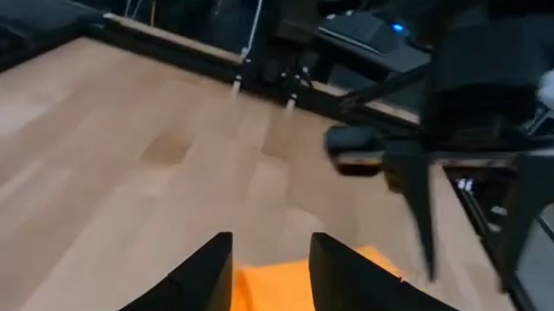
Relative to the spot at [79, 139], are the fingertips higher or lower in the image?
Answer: In the image, the fingertips appear lower than the spot at [79, 139].
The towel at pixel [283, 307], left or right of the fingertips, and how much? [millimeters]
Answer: It comes to 26 mm right.
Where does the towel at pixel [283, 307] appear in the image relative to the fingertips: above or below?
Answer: In the image, the towel at pixel [283, 307] is below the fingertips.
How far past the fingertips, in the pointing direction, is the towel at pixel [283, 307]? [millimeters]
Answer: 168 mm forward.
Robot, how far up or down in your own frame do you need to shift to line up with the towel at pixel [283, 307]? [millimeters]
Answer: Looks like 151 mm down.
